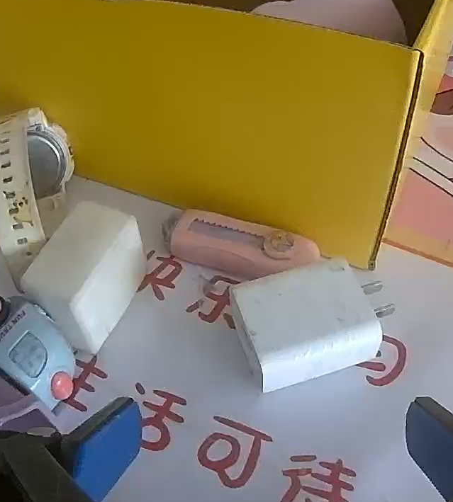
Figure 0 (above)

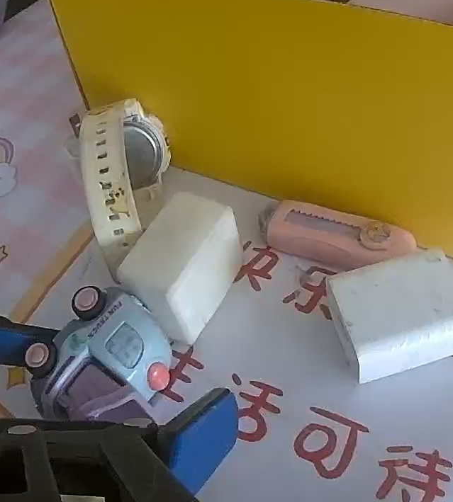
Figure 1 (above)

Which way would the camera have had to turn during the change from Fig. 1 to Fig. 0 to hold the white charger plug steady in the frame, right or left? Left
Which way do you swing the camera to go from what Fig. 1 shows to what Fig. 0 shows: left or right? Right
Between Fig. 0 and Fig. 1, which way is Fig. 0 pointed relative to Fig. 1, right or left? Right
